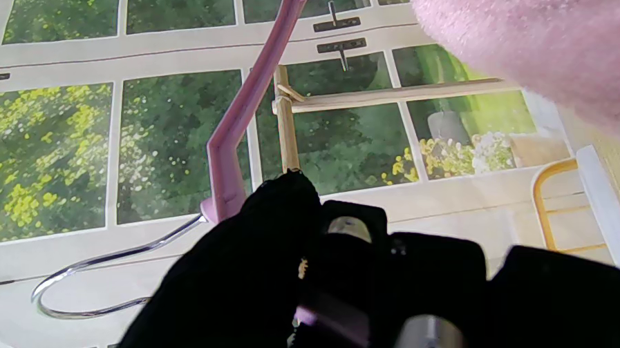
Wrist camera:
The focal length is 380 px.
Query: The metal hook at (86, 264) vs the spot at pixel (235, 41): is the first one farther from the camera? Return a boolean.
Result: false
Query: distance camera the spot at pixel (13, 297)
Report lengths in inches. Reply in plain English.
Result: In camera coordinates, the spot at pixel (13, 297) has a depth of 16.1 in.
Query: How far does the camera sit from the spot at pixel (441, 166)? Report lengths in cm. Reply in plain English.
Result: The spot at pixel (441, 166) sits 52.9 cm from the camera.
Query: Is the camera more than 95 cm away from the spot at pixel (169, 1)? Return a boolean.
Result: false
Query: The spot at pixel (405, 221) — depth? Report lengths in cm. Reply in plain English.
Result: In this image, the depth of the spot at pixel (405, 221) is roughly 49.7 cm.
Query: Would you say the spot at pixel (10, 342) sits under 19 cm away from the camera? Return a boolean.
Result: false
